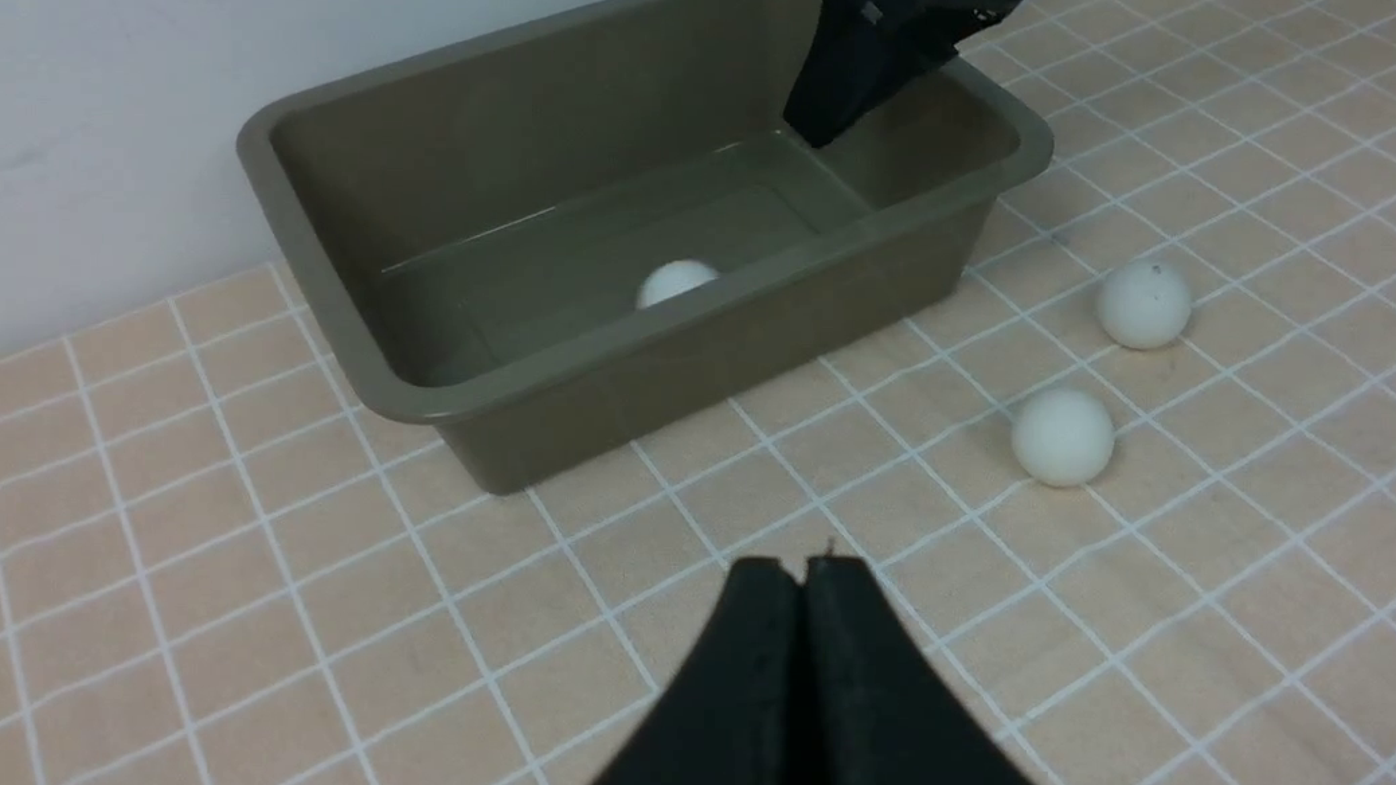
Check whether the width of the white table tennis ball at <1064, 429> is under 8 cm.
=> yes
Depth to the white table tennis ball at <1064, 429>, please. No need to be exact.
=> I'd estimate 0.48 m.
